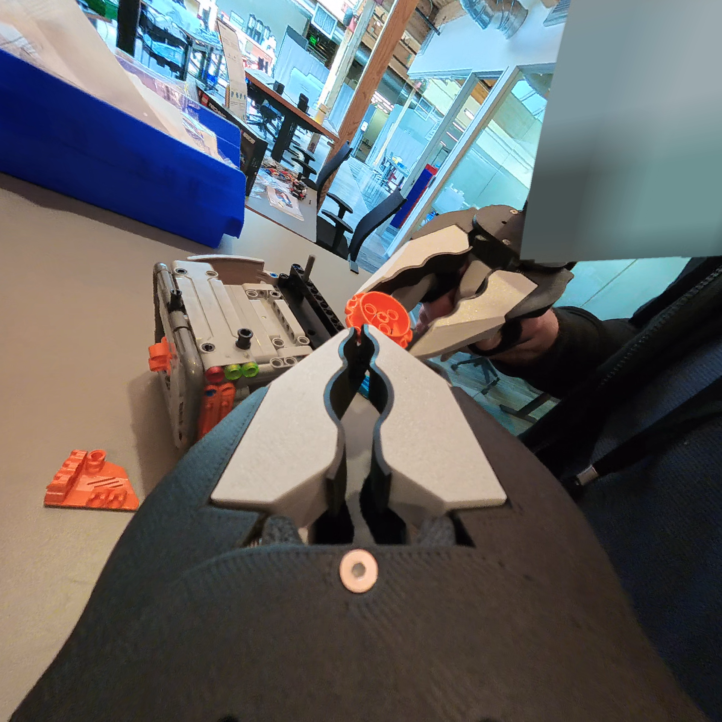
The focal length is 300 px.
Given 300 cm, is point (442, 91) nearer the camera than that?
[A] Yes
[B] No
B
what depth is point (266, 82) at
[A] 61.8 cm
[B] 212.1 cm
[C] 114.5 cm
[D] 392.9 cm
B
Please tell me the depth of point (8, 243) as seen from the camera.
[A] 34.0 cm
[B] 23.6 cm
B
